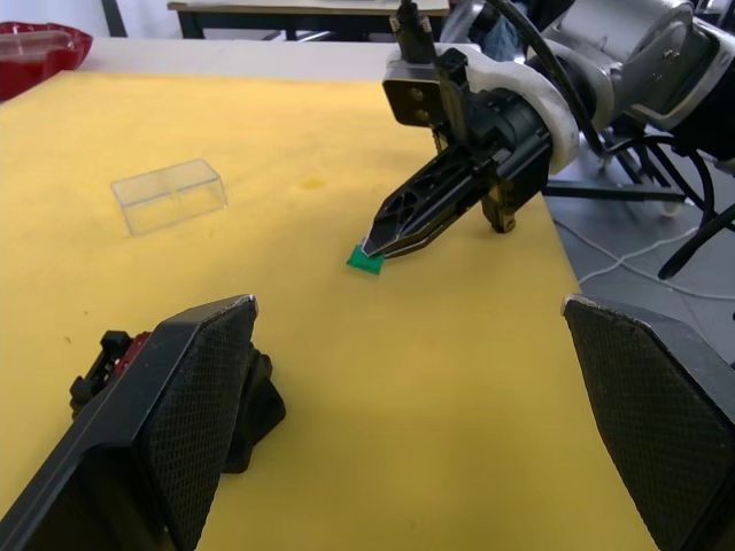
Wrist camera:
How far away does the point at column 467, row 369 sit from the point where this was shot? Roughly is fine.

204 millimeters

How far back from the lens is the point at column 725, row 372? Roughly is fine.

63 millimeters

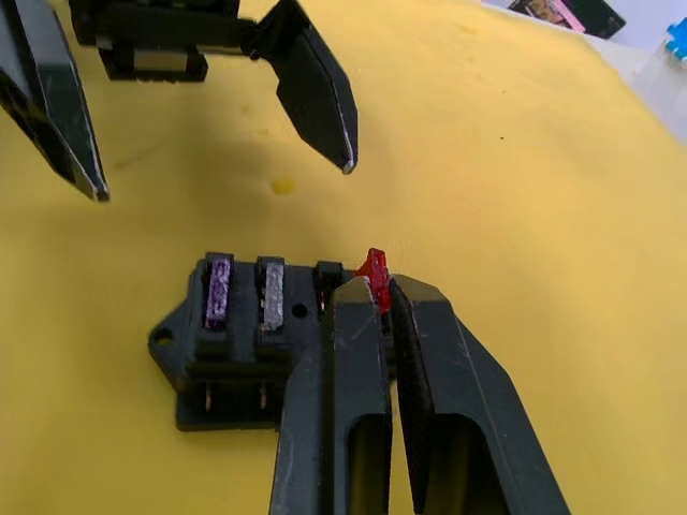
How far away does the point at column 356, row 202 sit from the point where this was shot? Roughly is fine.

188 millimeters

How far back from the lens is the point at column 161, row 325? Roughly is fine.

129 millimeters

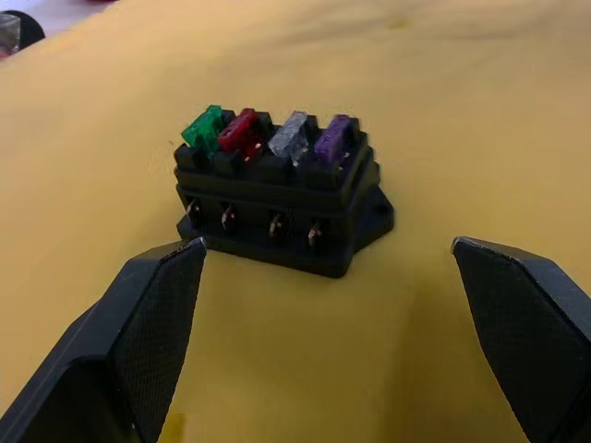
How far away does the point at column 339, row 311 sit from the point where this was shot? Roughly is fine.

109 millimeters

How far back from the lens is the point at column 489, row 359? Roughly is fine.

83 millimeters

